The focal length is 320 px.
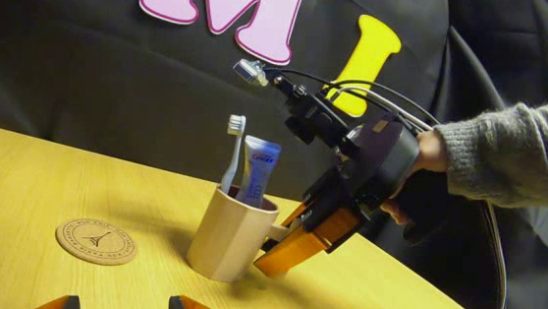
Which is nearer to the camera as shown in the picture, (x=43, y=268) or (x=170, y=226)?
(x=43, y=268)

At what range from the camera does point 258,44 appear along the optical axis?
64.1 cm

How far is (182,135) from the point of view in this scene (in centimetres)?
64.9

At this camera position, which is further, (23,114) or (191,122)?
(191,122)

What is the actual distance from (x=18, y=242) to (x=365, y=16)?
2.985 feet

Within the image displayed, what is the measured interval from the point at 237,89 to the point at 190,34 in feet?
0.541

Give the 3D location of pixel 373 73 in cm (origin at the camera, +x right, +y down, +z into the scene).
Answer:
(30.2, -24.5, 84.1)

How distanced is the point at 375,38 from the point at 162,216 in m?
0.748

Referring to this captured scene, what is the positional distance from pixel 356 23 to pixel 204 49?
0.447m

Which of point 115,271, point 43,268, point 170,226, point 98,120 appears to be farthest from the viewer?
point 98,120

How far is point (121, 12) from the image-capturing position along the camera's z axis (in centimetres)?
46.8

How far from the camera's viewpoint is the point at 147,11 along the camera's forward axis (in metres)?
0.490

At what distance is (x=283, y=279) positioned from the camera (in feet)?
1.333

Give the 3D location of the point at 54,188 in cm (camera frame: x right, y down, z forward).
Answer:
(-29.6, 5.5, 35.0)

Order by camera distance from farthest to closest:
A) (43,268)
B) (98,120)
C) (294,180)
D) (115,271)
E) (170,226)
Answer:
(294,180)
(98,120)
(170,226)
(115,271)
(43,268)

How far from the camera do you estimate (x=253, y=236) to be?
0.333 meters

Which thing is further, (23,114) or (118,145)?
(118,145)

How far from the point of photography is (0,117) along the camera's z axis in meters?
0.433

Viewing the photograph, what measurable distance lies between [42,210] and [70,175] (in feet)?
0.479

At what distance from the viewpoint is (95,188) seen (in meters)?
0.417

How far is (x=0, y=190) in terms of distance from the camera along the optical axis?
26.7 centimetres

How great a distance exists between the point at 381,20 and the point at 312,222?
781mm

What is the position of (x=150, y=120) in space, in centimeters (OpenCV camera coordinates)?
(-24.8, -8.1, 60.1)
